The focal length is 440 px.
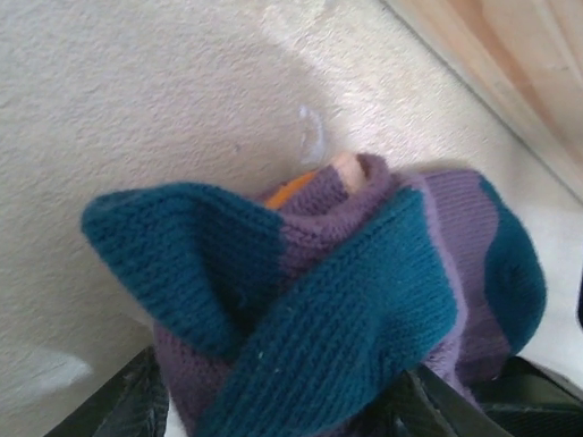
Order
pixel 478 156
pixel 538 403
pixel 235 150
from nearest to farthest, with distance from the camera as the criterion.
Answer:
pixel 235 150 → pixel 538 403 → pixel 478 156

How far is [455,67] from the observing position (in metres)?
0.139

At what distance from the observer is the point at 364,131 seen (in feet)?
0.406

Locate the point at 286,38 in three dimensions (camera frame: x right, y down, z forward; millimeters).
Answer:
(-1, -41, 101)

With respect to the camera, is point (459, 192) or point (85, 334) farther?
point (459, 192)

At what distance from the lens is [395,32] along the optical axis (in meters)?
0.124

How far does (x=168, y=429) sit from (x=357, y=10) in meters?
0.113

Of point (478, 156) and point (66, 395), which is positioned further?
point (478, 156)

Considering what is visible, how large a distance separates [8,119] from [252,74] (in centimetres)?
4.9

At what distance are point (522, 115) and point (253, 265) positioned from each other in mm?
126

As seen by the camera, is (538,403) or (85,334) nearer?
(85,334)

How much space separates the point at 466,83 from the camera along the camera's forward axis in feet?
0.482

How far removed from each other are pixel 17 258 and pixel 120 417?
0.033 metres

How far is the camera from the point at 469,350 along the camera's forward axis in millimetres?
121

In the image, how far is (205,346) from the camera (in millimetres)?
70

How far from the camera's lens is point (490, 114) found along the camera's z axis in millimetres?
164

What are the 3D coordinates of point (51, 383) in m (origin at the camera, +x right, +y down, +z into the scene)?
(-0.046, 0.032, 0.082)

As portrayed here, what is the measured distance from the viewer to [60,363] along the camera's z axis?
8.2 centimetres

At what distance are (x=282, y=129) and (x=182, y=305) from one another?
0.052m

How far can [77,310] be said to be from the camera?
82mm

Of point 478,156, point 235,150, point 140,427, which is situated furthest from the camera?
point 478,156

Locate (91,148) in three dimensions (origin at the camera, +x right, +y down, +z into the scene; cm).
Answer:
(-3.7, -1.3, 7.8)

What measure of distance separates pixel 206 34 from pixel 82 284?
0.055 m
